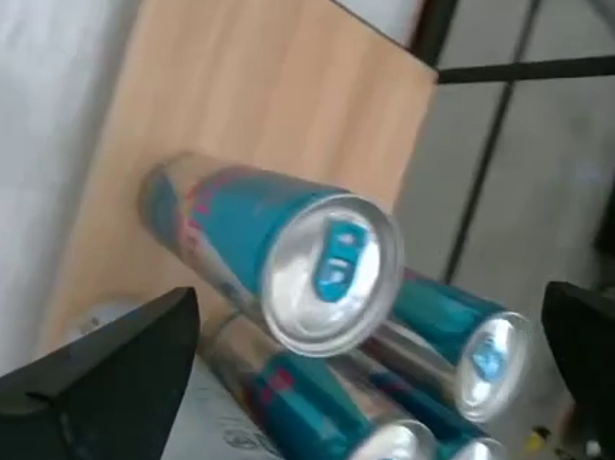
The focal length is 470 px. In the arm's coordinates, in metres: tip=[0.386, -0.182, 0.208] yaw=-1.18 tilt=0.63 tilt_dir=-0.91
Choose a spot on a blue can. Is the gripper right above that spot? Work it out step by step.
Blue can: pixel (280, 255)
Spot straight below the gripper: (276, 271)
Gap right in the picture ~ 0.001 m
Gap up in the picture ~ 0.005 m
Picture right, in the arm's axes = (cos(yaw), sin(yaw)) = (cos(-1.18), sin(-1.18)) = (0.381, -0.925)
Picture up, in the arm's axes = (-sin(yaw), cos(yaw)) = (0.925, 0.381)
Move = gap right * picture right + gap up * picture up = 0.001 * (0.381, -0.925) + 0.005 * (0.925, 0.381) = (0.005, 0.001) m
New position = tip + move = (0.386, -0.182) + (0.005, 0.001) = (0.391, -0.181) m
Distance to move = sqrt(0.005**2 + 0.001**2) = 0.005 m
Lined up (within 0.02 m)? 0.005 < 0.02, so yes
